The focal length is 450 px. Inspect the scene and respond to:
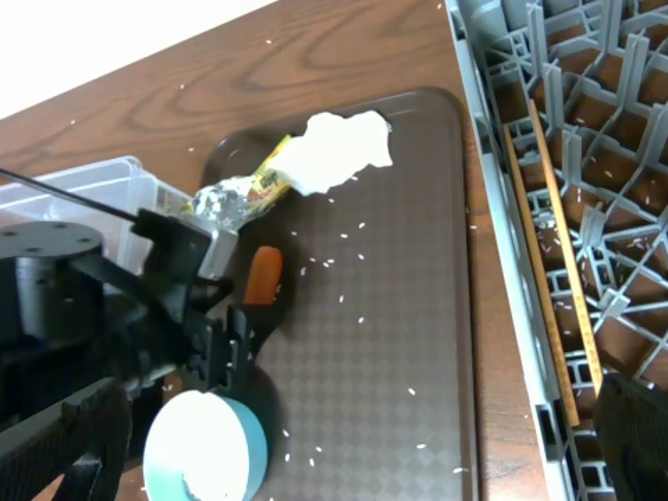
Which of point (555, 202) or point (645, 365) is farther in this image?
point (555, 202)

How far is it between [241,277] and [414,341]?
0.664 feet

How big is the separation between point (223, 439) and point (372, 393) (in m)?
0.154

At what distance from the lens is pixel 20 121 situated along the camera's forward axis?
791 mm

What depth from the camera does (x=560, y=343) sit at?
0.314 metres

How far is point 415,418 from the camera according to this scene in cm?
36.9

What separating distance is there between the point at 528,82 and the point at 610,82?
65 mm

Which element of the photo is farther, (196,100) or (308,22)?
(196,100)

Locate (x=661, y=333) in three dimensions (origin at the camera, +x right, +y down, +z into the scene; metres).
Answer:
(0.229, 0.058, 0.297)

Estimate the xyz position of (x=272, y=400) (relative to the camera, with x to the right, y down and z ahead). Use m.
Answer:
(-0.058, 0.143, 0.436)

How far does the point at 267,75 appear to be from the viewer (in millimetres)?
546

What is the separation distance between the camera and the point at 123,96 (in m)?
0.673

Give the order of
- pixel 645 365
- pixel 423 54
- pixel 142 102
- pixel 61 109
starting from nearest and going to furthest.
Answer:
pixel 645 365, pixel 423 54, pixel 142 102, pixel 61 109

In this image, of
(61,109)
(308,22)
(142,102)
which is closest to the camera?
(308,22)

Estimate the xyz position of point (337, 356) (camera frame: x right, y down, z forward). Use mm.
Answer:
(4, 97, 414)

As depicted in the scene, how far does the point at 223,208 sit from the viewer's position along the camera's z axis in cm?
48.7

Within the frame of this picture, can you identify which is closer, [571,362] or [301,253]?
[571,362]

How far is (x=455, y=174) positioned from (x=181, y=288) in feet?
0.821

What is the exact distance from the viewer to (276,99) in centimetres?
53.1

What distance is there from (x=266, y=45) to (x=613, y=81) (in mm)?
392

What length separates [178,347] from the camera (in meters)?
0.349

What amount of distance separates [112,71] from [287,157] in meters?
0.415

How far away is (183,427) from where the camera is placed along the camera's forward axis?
0.439 meters
